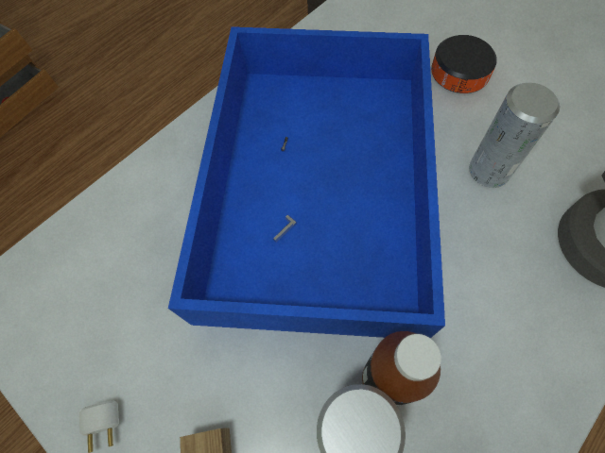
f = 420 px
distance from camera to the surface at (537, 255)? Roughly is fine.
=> 19 in
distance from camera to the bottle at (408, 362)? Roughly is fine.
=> 11 in
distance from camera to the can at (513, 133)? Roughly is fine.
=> 17 in
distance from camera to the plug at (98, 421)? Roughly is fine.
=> 16 in
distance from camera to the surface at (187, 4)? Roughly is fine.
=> 80 in
